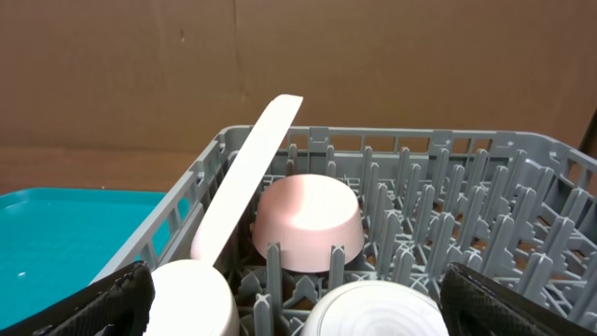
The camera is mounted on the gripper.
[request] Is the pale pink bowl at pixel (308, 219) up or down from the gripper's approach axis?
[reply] Down.
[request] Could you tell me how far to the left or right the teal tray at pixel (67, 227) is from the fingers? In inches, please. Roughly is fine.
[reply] Left: 12 inches.
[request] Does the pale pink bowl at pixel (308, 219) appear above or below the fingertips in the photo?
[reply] Above.
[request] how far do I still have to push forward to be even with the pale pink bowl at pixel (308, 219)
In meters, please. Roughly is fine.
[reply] Roughly 0.15 meters.
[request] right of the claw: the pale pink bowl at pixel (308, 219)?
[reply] Yes.
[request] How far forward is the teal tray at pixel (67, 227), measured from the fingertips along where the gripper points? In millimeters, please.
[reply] Roughly 262 millimeters.
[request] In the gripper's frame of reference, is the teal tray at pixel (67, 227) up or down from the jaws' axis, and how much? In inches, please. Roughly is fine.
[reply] Down: 7 inches.
